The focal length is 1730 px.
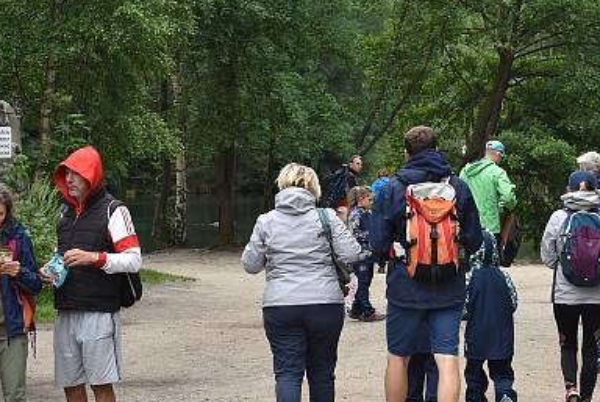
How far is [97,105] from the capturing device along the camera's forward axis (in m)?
31.8

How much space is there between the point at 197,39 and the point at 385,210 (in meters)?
30.4

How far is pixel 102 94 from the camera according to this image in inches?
1239

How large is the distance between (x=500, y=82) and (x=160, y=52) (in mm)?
12738

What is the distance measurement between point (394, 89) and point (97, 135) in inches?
504

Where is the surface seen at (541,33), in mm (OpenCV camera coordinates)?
(5571, -3862, 39987)

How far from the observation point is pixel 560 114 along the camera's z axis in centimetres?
4133

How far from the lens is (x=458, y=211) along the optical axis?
10945 millimetres

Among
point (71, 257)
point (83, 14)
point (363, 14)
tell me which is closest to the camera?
point (71, 257)

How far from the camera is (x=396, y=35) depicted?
4221 cm

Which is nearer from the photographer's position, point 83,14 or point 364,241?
point 364,241

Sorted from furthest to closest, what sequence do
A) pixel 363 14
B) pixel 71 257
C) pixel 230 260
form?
pixel 363 14
pixel 230 260
pixel 71 257

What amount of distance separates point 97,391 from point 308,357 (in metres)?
1.49

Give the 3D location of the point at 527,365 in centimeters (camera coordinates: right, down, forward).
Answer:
(212, 153, 1625)

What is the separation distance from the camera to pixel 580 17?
38379mm

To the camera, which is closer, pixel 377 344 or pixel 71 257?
pixel 71 257

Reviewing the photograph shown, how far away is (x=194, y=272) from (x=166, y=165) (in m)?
13.6

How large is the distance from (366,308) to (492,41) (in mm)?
19953

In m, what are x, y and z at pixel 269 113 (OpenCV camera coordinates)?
(-0.73, -2.10, 41.40)

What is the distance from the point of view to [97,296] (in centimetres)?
998

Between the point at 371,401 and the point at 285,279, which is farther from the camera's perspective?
the point at 371,401

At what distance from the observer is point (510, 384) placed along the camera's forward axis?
12186 mm

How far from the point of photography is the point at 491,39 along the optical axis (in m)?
40.1
